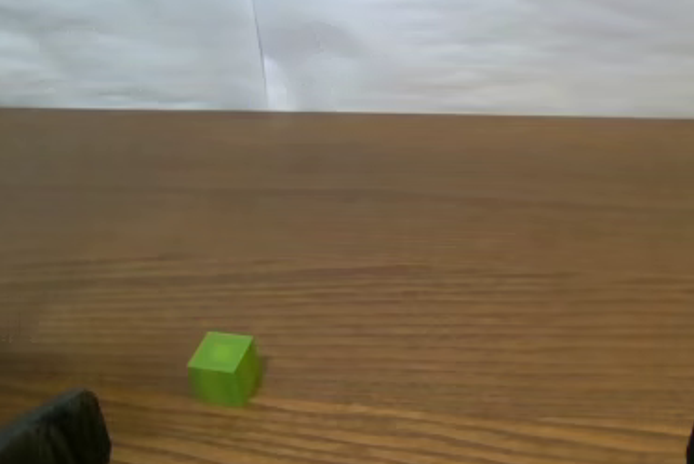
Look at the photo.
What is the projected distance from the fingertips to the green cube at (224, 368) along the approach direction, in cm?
The green cube at (224, 368): 17.0 cm.

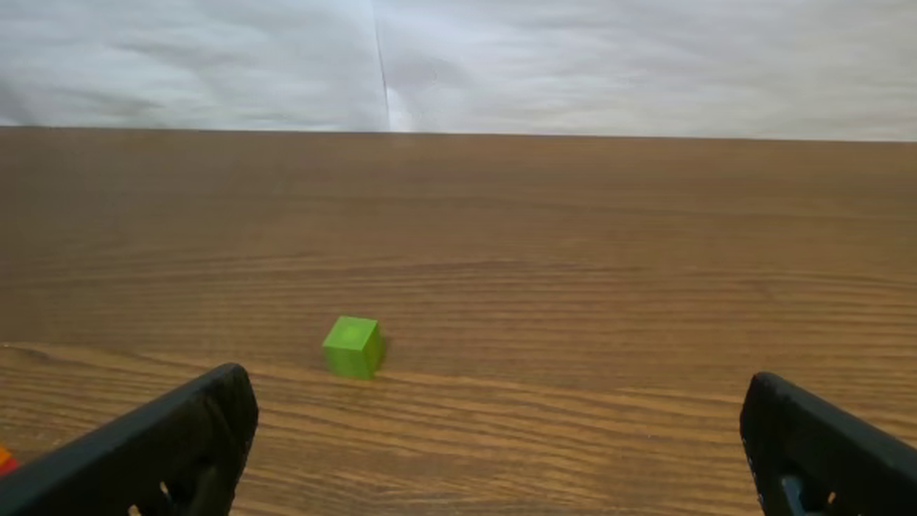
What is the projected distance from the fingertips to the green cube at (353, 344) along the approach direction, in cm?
The green cube at (353, 344): 17.2 cm.

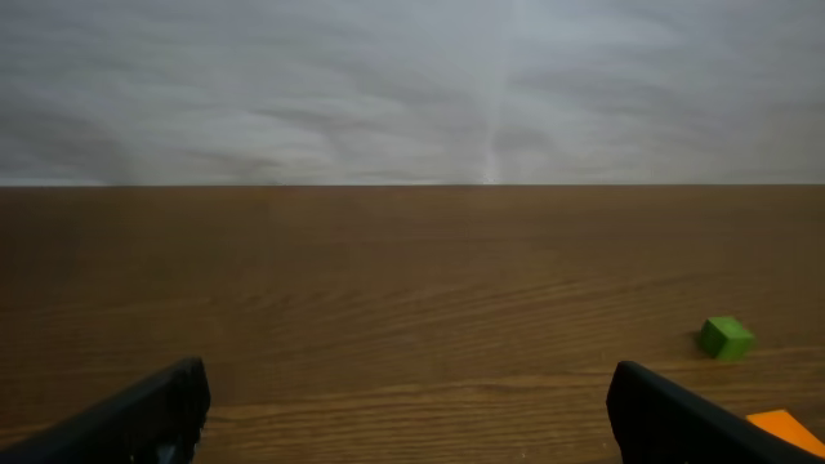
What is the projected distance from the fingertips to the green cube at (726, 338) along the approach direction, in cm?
The green cube at (726, 338): 22.4 cm.

